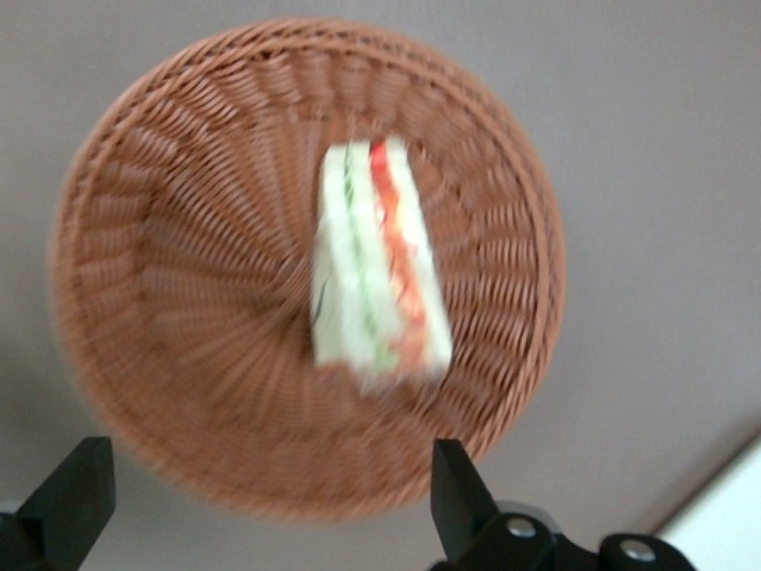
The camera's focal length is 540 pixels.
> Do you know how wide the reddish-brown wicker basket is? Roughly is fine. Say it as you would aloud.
twenty-nine centimetres
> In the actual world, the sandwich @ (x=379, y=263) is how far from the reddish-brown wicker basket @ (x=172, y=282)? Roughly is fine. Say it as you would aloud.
sixteen centimetres
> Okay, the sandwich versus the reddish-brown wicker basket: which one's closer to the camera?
the sandwich
